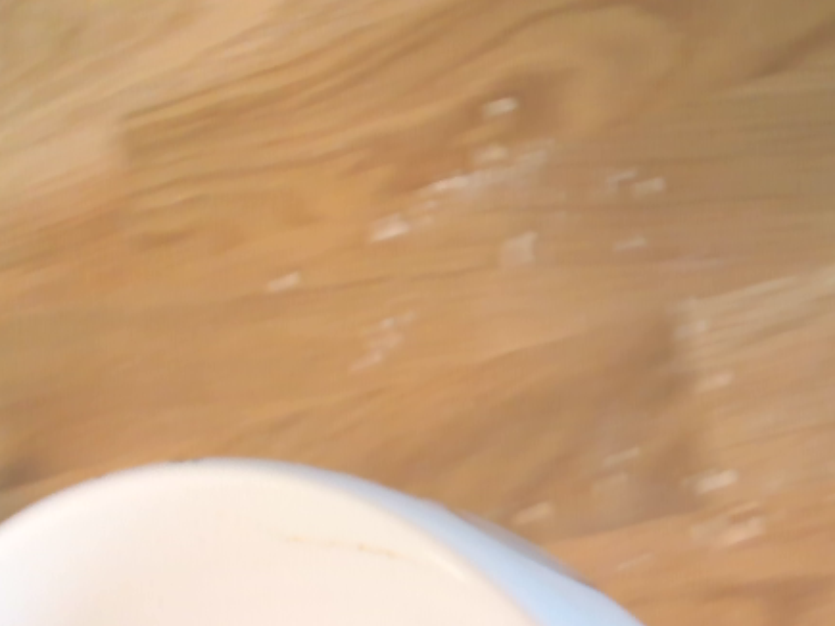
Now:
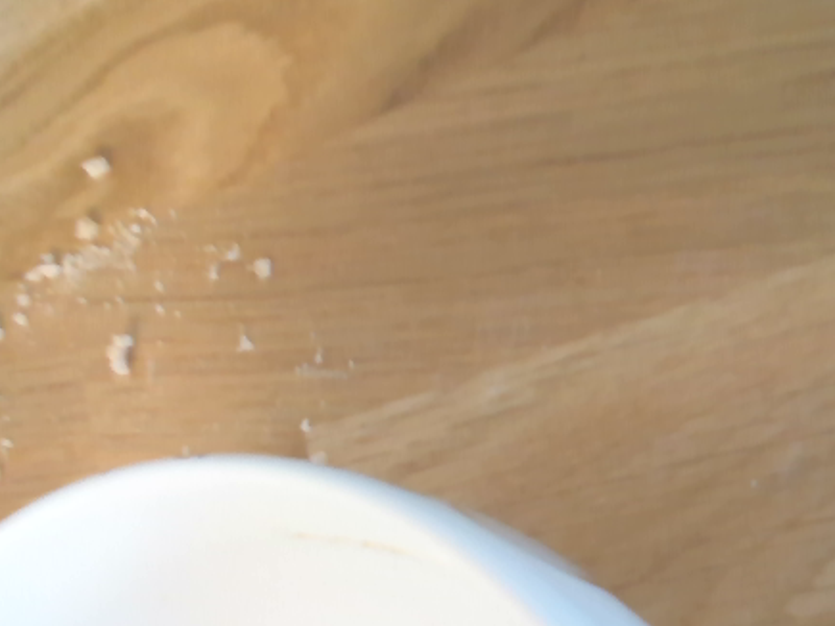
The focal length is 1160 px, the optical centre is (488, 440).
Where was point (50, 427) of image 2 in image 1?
[451, 301]
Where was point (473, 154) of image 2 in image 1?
out of view
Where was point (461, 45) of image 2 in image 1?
[829, 34]
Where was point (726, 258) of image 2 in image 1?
out of view
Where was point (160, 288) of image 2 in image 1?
[561, 198]
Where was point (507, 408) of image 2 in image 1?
out of view
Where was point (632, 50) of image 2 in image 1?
out of view
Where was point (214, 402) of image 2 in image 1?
[608, 283]
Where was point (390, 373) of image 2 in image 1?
[767, 263]
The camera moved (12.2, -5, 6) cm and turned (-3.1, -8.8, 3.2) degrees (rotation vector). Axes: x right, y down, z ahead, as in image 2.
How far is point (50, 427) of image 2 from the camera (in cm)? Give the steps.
Same point in image 1: (451, 301)
Lens distortion: small
Without the rotation = (451, 301) rotated by (3.1, 8.8, -3.2) degrees = (621, 233)
Shift in x = 621 - 50 = 571 px
Pixels from centre = 621 - 488 = 133 px
Depth = (focal length * move right - pixels from centre * move ahead) / shift = (1160 * 12.2 - 133 * 6) / 571 = (14152 - 798) / 571 = 13354 / 571 = 23.4 cm
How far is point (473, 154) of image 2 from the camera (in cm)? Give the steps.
Same point in image 1: out of view, so can't triangulate
Depth: about 19.8 cm
